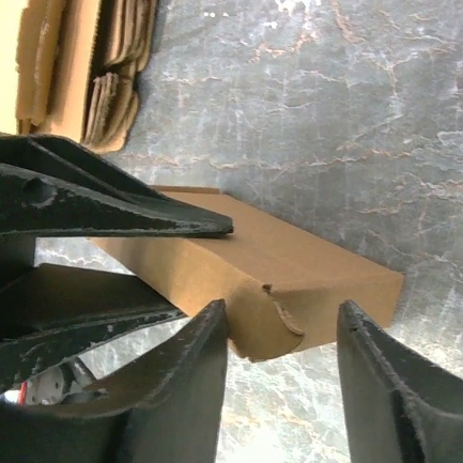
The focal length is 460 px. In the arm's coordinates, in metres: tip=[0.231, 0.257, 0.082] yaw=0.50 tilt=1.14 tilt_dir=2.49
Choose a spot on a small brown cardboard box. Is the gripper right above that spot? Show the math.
Small brown cardboard box: pixel (283, 275)
Spot straight below the gripper: (281, 310)
Error right in the picture ~ -0.003 m
Error up in the picture ~ 0.012 m
Picture right, in the arm's axes = (cos(yaw), sin(yaw)) = (cos(0.50), sin(0.50)) = (0.878, 0.479)
Picture up, in the arm's axes = (-sin(yaw), cos(yaw)) = (-0.479, 0.878)
Move = error right * picture right + error up * picture up = -0.003 * (0.878, 0.479) + 0.012 * (-0.479, 0.878) = (-0.008, 0.009) m
Target = tip + move = (0.231, 0.257) + (-0.008, 0.009) = (0.223, 0.266) m
Length of the move = sqrt((-0.008)**2 + 0.009**2) = 0.012 m
Lined up (within 0.02 m)? 0.012 < 0.02, so yes
